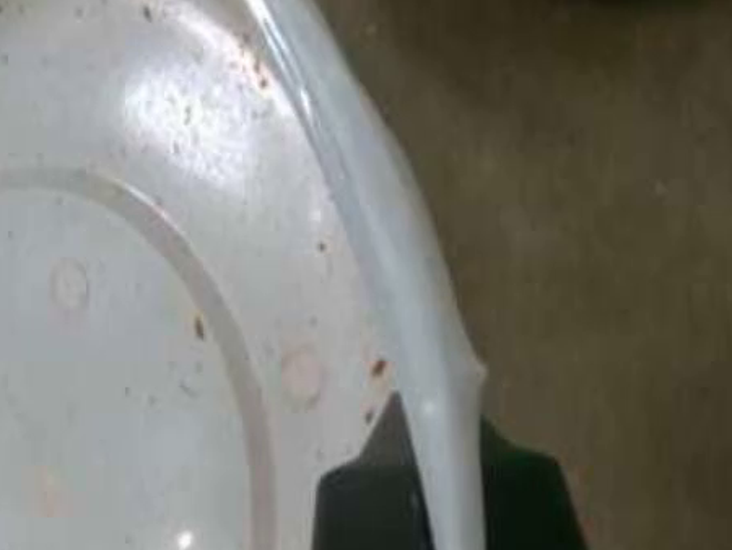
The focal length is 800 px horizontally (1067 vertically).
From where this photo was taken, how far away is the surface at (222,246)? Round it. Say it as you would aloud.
Eighteen centimetres.
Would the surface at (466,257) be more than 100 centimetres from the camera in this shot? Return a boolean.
False
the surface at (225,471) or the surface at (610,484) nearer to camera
The surface at (225,471).
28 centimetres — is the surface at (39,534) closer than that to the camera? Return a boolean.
True
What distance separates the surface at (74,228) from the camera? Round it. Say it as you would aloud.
Nineteen centimetres.
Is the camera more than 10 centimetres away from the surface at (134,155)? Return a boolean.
True
